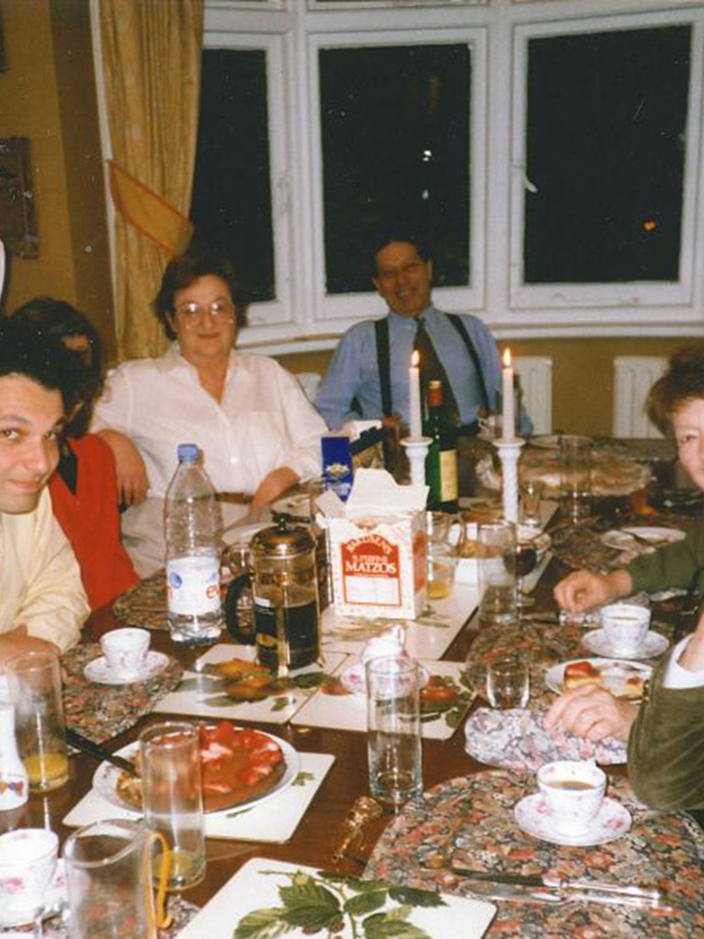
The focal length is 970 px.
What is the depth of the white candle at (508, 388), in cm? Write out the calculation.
Edges: (508, 347), (509, 441)
Real size ≈ 21.8 cm
Size in the image = √((509 − 508)² + (441 − 347)²) = 94 px
Depth = focal length × real size ÷ size in the image = 970 × 21.8 ÷ 94 = 225.0 cm
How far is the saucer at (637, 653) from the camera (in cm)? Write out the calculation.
Edges: (581, 644), (669, 645)
Real size ≈ 15.6 cm
Size in the image = √((669 − 581)² + (645 − 644)²) = 88 px
Depth = focal length × real size ÷ size in the image = 970 × 15.6 ÷ 88 = 172.0 cm
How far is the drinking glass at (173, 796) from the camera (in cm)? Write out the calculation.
Edges: (167, 721), (178, 892)
Real size ≈ 19.8 cm
Size in the image = √((178 − 167)² + (892 − 721)²) = 171 px
Depth = focal length × real size ÷ size in the image = 970 × 19.8 ÷ 171 = 112.3 cm
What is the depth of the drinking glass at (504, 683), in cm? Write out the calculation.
Edges: (506, 657), (506, 710)
Real size ≈ 8.2 cm
Size in the image = 710 − 657 = 53 px
Depth = focal length × real size ÷ size in the image = 970 × 8.2 ÷ 53 = 150.1 cm
